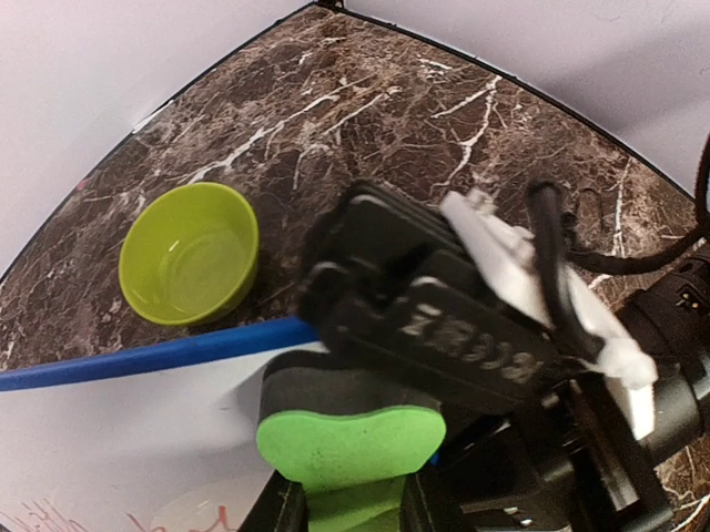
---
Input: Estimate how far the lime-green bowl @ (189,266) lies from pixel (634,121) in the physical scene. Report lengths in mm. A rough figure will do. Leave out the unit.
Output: 513
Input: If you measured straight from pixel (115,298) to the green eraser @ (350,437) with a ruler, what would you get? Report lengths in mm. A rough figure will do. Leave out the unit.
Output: 313
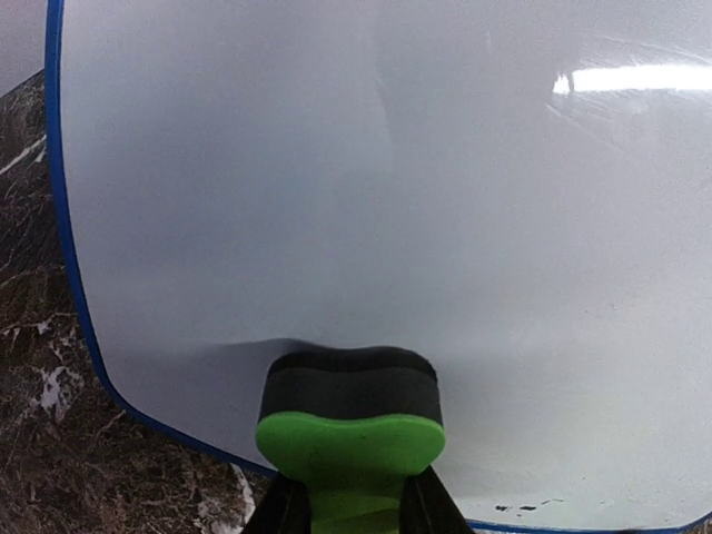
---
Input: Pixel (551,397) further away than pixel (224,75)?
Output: yes
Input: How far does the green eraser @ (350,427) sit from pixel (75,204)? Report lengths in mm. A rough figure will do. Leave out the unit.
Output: 95
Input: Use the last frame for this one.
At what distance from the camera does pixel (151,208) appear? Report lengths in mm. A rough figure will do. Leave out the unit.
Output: 86
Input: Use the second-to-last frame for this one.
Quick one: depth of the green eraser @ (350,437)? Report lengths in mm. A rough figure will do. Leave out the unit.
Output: 69
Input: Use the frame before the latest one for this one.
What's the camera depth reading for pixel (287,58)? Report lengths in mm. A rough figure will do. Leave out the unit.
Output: 415
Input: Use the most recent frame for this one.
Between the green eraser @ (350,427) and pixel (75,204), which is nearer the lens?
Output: green eraser @ (350,427)
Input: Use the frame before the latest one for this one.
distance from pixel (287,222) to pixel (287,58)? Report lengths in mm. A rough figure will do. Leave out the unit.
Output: 240
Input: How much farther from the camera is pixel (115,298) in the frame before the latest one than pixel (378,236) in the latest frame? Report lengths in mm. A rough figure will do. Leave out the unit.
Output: 226
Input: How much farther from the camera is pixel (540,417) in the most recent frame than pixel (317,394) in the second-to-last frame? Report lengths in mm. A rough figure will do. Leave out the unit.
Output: 21
